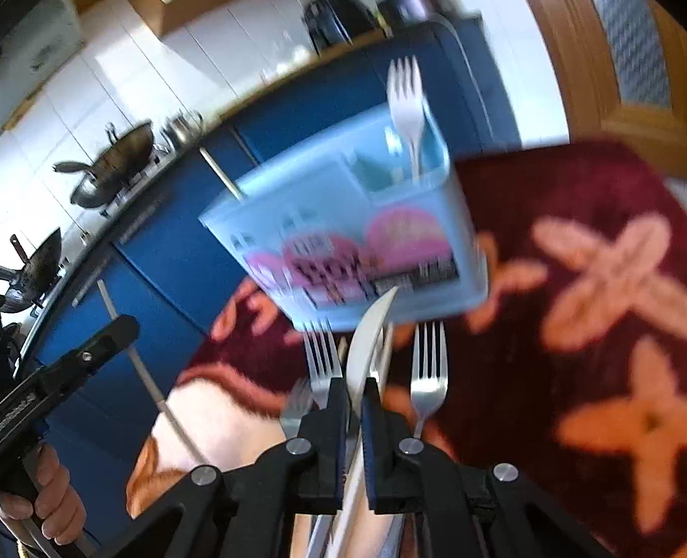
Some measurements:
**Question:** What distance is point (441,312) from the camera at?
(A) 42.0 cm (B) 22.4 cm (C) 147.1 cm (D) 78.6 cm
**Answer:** (B)

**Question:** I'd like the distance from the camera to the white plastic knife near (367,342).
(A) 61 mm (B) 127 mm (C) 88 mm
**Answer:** (B)

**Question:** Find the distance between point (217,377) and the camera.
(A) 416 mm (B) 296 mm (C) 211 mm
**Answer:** (B)

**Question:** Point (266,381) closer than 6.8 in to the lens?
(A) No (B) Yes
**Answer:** (A)

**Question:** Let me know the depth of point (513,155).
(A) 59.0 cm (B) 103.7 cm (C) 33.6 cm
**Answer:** (C)

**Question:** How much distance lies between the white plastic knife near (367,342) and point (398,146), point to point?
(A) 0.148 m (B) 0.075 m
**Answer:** (A)

